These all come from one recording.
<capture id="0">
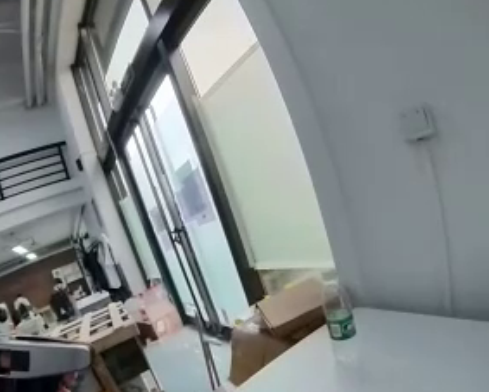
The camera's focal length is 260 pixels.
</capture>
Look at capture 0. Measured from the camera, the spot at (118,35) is 2.64 m away.
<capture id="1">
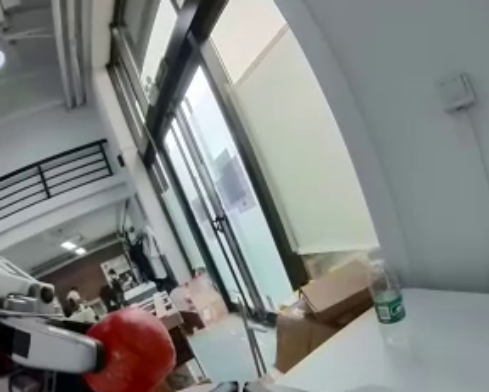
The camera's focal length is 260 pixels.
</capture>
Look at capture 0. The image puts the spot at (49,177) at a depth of 3.94 m.
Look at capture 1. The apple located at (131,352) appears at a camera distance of 0.16 m.
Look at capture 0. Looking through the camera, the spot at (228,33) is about 1.53 m away.
